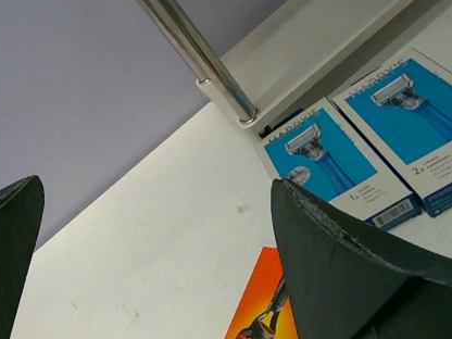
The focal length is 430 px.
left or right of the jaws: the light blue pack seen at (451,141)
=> right
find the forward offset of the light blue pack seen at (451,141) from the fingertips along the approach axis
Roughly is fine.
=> about 18 centimetres
